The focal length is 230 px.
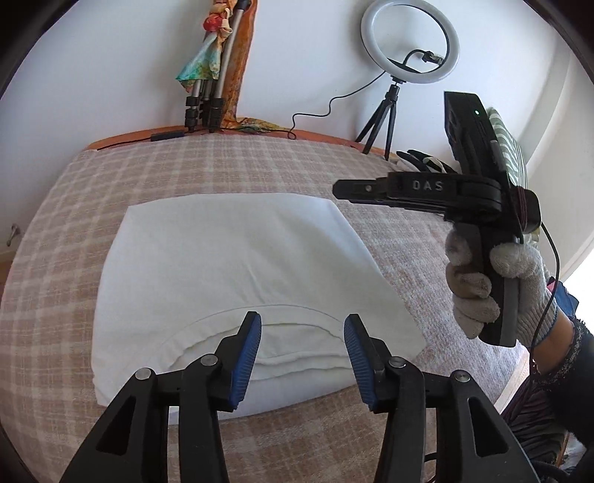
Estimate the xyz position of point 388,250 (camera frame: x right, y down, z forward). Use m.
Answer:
(0.114, -0.007, 0.278)

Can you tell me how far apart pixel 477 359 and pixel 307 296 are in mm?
237

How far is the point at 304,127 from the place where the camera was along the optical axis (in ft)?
1.67

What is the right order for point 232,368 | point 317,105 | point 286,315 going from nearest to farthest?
1. point 232,368
2. point 286,315
3. point 317,105

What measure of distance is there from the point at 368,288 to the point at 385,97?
49.4cm

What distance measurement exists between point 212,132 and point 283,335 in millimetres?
416

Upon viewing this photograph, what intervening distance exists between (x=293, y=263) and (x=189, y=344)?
0.12 metres

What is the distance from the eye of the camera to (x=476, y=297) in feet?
0.49

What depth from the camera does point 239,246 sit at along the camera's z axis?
0.21 m

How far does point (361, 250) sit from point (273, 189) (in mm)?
140

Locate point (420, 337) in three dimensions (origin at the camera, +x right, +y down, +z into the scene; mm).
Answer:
(121, 80, 193)

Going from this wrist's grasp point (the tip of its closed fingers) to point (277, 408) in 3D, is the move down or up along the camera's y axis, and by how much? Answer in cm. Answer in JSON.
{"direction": "down", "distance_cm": 6.9}

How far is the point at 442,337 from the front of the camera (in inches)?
8.26

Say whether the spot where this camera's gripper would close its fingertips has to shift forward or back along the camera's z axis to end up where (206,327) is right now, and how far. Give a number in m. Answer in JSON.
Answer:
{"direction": "forward", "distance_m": 0.023}

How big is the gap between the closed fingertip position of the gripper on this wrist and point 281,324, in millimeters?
49

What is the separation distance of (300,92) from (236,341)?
535 millimetres

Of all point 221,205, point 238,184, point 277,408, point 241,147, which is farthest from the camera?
point 241,147

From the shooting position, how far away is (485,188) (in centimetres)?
10.3

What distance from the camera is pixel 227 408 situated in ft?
0.20

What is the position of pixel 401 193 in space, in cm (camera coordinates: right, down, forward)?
(6.9, -4.2, 14.0)

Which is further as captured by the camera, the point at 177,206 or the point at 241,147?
the point at 241,147

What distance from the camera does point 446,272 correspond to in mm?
176

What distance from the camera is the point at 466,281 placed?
5.87 inches

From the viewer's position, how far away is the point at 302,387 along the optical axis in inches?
5.70

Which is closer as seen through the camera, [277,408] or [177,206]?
[277,408]

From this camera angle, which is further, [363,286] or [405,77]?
[405,77]

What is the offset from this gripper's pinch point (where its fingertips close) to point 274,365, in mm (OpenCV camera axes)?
(-17, 44, 21)
